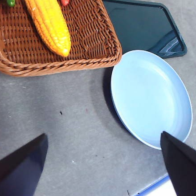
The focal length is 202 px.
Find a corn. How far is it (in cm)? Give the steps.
Location: (46, 15)
Opposite edges: (34, 23), (61, 11)
Size in the image = sqrt((61 - 34)**2 + (23 - 11)**2) = 30 px
Actual size ~ 4.4 cm
Depth = focal length * actual size / size in the image = 202 * 4.4 / 30 = 29.6 cm
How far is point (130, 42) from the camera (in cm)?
45.0
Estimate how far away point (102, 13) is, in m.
0.345
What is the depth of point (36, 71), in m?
0.245
